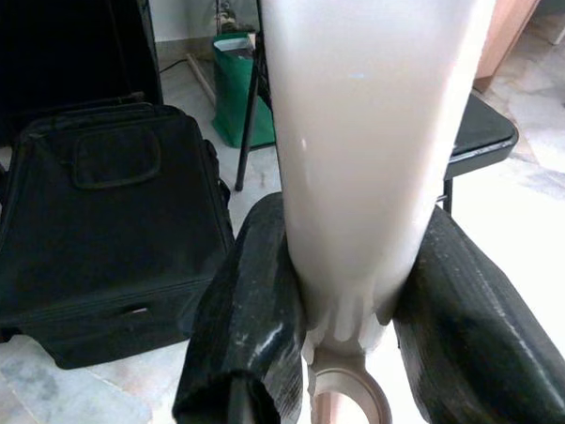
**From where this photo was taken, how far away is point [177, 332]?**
71.3 cm

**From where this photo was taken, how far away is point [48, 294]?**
55.0 cm

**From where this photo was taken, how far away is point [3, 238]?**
60.5 cm

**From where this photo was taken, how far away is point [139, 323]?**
64.1 cm

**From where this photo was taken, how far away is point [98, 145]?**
79.1 cm

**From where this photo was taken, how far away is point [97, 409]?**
68.1 cm

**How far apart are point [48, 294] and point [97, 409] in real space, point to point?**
26.9 cm

